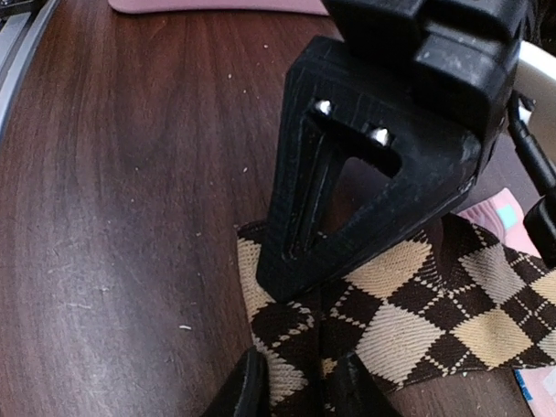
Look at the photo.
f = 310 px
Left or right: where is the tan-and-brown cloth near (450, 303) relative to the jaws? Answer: right
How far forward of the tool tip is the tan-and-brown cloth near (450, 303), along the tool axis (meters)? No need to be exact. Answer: 0.04 meters
